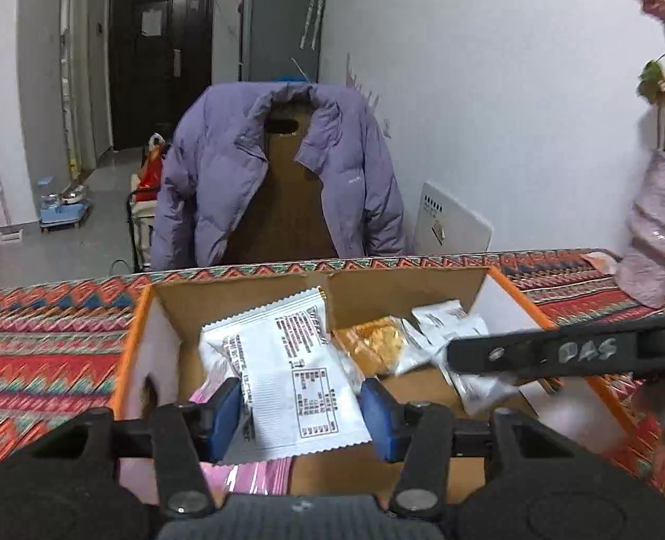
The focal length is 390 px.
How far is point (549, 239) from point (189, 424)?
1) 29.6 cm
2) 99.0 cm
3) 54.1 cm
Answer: 2)
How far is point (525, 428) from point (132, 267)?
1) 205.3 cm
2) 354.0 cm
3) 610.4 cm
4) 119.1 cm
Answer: 1)
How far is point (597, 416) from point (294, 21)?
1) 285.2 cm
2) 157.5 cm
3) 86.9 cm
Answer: 1)
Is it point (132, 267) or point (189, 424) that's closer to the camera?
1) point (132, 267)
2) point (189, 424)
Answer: 2)
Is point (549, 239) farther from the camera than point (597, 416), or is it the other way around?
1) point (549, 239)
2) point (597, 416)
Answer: 1)
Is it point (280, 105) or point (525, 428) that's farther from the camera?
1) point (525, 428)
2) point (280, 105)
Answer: 2)
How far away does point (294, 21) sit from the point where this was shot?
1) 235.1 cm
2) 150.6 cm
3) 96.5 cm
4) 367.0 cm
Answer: 1)
